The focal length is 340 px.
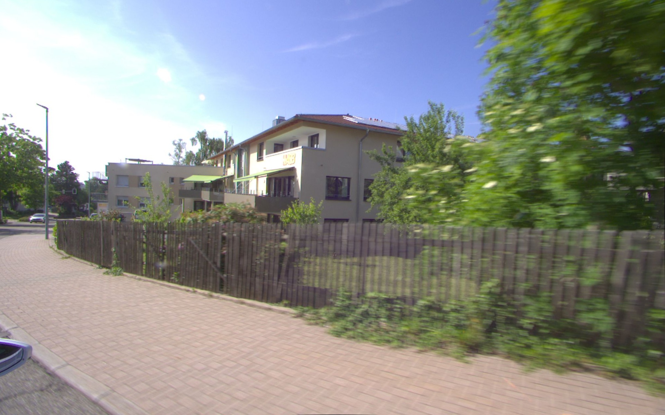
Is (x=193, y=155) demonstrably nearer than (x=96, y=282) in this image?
No

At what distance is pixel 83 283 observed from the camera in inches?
290

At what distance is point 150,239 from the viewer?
744cm

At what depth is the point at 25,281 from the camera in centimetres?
767

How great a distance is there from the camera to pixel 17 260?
11.1 meters

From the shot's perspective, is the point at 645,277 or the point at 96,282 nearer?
the point at 645,277

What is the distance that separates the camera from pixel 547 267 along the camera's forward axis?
333 cm

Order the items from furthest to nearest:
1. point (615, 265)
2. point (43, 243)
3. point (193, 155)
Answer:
point (193, 155) > point (43, 243) > point (615, 265)

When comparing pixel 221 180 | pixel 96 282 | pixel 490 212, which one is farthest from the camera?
pixel 221 180

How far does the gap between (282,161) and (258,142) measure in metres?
7.14

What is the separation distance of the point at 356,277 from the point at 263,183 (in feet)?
65.1

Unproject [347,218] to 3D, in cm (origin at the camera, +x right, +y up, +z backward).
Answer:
(108, -29, -2487)

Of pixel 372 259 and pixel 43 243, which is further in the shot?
pixel 43 243

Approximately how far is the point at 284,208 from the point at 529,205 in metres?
19.2

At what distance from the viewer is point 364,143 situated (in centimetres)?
2510

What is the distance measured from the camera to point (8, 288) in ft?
22.8

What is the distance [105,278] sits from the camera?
782 centimetres

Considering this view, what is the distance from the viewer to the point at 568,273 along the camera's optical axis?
2967 millimetres

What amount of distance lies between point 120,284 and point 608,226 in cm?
812

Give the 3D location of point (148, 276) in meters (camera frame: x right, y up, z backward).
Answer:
(-4.10, -1.34, -7.56)

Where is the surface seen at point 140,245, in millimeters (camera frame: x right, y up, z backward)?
(-4400, -686, -7765)

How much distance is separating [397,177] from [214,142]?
193 ft

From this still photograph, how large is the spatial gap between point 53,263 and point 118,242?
362cm
